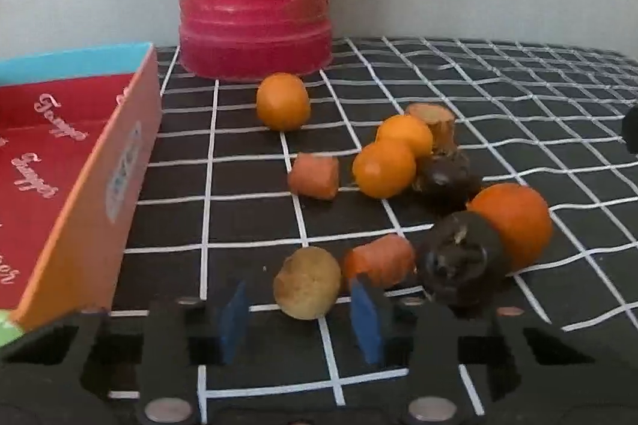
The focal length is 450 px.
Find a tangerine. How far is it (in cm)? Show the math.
Location: (281, 95)
Edges: (283, 73), (283, 131)
Size in the image = 131 - 73 = 58 px
Actual size ≈ 3.7 cm
Distance from the camera = focal length · actual size / size in the image = 450 · 3.7 / 58 = 28.7 cm
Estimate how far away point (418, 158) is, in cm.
24.1
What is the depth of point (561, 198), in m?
0.237
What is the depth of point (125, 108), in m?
0.198
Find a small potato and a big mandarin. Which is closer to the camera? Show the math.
Small potato: at (307, 282), depth ≈ 15.8 cm
Big mandarin: at (384, 168), depth ≈ 22.1 cm
Comparison: 15.8 < 22.1
Closer to the camera: small potato
